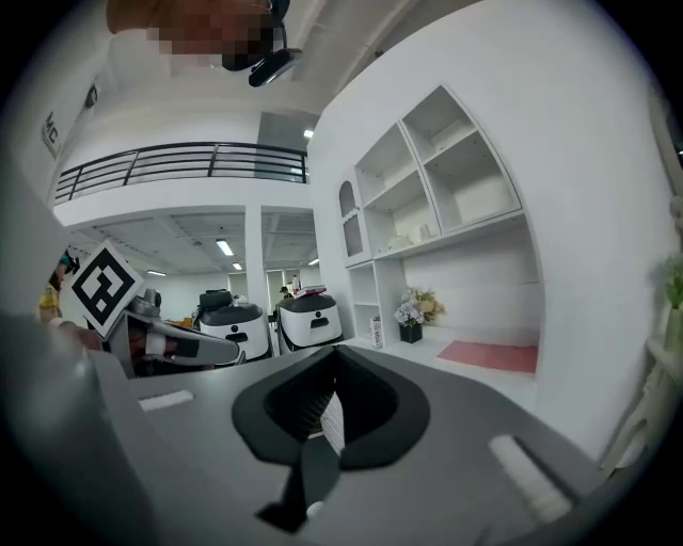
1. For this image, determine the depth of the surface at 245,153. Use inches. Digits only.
84.4
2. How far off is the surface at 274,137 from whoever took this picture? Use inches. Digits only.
99.2
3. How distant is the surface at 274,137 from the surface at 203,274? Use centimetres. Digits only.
383.5
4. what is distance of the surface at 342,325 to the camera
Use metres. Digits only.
1.811
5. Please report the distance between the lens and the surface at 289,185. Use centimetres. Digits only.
222.0
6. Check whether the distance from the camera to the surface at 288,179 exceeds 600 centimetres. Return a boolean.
False
